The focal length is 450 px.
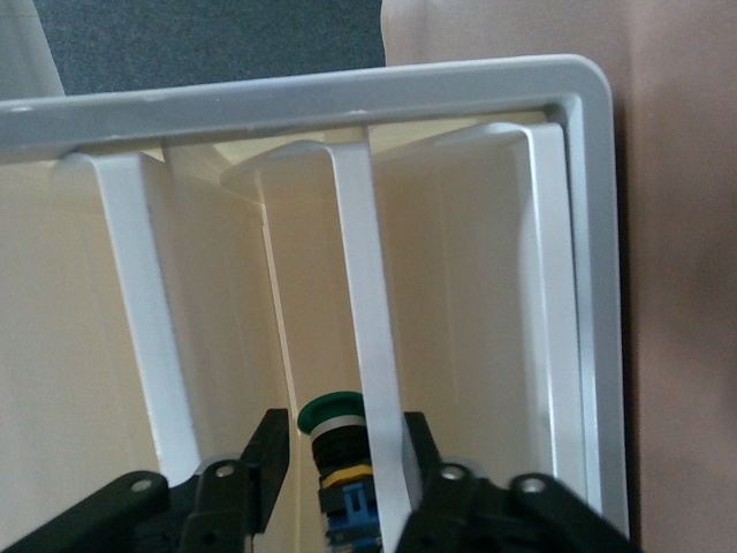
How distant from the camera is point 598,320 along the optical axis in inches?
6.07

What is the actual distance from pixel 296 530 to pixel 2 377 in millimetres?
147

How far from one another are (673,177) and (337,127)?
3.98 inches

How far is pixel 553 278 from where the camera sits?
156 millimetres

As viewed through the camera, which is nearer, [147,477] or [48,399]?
[147,477]

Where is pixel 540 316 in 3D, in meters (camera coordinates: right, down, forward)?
(0.061, 0.013, 0.161)

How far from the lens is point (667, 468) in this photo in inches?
5.82

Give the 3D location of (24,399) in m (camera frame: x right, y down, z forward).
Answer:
(-0.132, 0.045, 0.169)

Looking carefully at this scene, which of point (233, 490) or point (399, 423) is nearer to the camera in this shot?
point (233, 490)

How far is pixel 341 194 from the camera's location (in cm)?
13.9

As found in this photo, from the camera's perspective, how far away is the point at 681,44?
0.405 ft

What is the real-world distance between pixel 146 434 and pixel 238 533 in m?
0.178

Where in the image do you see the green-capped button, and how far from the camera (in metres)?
(332,413), 0.216 metres

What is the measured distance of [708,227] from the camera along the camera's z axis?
0.122 metres

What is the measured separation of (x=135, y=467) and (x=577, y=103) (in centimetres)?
25.5

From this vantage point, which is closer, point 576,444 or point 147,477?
point 147,477

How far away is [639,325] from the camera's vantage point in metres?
0.153

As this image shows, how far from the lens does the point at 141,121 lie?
123 mm
